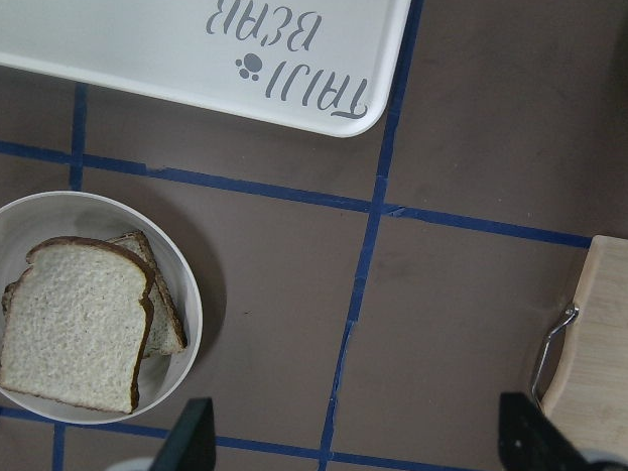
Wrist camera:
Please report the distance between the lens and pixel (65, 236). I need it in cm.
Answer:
35 cm, roughly.
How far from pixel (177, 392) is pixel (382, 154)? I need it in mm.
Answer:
My estimate is 278 mm.
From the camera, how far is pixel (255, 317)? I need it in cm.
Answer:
41 cm or so.
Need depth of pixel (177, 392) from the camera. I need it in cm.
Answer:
Somewhere near 43 cm.
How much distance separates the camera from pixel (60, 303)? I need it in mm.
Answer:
Its depth is about 355 mm.
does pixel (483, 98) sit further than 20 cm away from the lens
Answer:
yes
